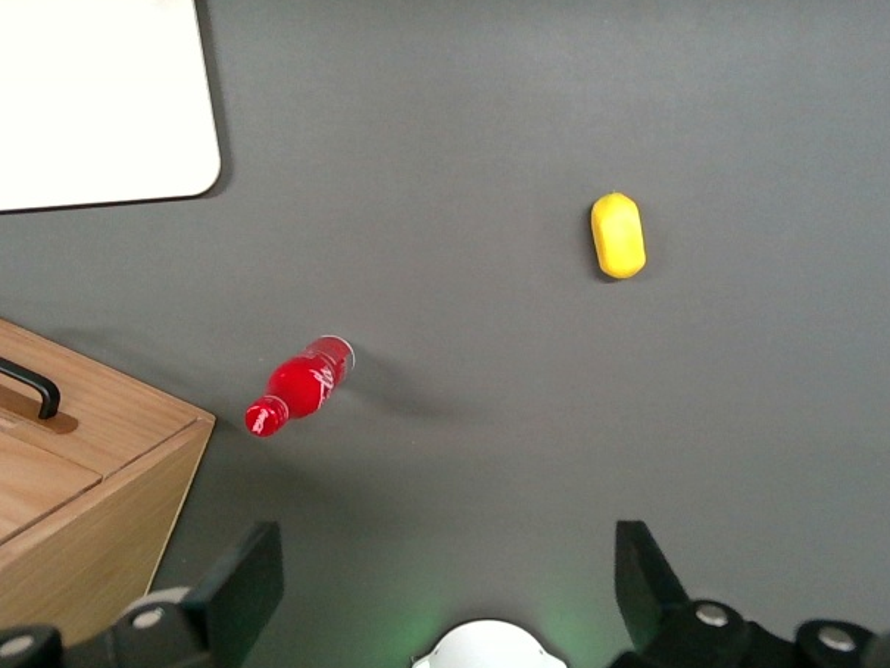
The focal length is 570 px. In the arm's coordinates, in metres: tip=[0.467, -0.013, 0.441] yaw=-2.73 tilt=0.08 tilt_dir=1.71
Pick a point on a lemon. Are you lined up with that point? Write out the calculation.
Lemon: at (618, 234)
Going straight down, the gripper lands at: (478, 301)
Offset right in the image ≈ 0.134 m
Offset up in the image ≈ 0.069 m
Image right, in the arm's axes = (cos(yaw), sin(yaw)) = (cos(-2.73), sin(-2.73)) = (-0.916, -0.400)
Image up, in the arm's axes = (-sin(yaw), cos(yaw)) = (0.400, -0.916)
Move = offset right * image right + offset up * image up = 0.134 * (-0.916, -0.400) + 0.069 * (0.400, -0.916) = (-0.095, -0.117) m
Goal = tip + move = (0.467, -0.013) + (-0.095, -0.117) = (0.372, -0.130) m
Length of the move = sqrt((-0.095)^2 + (-0.117)^2) = 0.151 m
Lined up (within 0.02 m)? 0.151 >= 0.02, so no
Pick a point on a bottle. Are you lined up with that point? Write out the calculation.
Bottle: at (302, 386)
Going straight down, the gripper lands at: (478, 301)
Offset right in the image ≈ -0.151 m
Offset up in the image ≈ -0.053 m
Image right, in the arm's axes = (cos(yaw), sin(yaw)) = (cos(-2.73), sin(-2.73)) = (-0.916, -0.400)
Image up, in the arm's axes = (-sin(yaw), cos(yaw)) = (0.400, -0.916)
Move = offset right * image right + offset up * image up = -0.151 * (-0.916, -0.400) + (-0.053) * (0.400, -0.916) = (0.117, 0.109) m
Goal = tip + move = (0.467, -0.013) + (0.117, 0.109) = (0.584, 0.096) m
Length of the move = sqrt(0.117^2 + 0.109^2) = 0.160 m
Lined up (within 0.02 m)? 0.160 >= 0.02, so no
